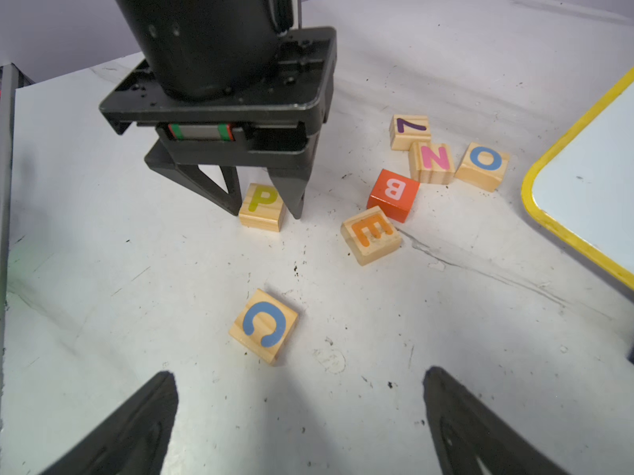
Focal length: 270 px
- I want the one farther from the camera, pixel [409, 208] or pixel [275, 436].
- pixel [409, 208]
